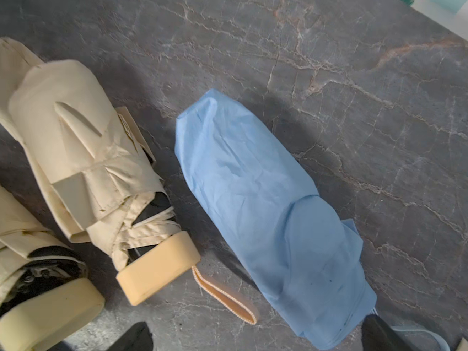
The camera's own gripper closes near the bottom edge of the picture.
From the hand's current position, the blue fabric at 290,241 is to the right.
